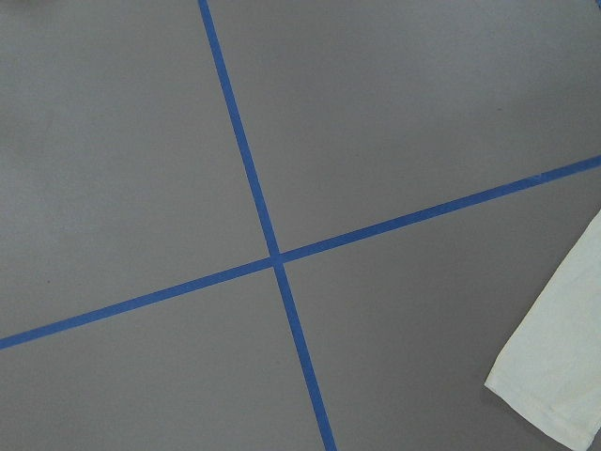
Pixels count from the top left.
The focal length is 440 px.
> Is the spot at (x=23, y=196) less than 0.74 meters out from the lens?
Yes
> Is the spot at (x=189, y=375) less than 0.19 meters out from the lens?
No
> Is the spot at (x=187, y=311) less than 0.2 meters out from the lens?
No
> Is the spot at (x=340, y=387) less than 0.7 meters out from the lens?
Yes
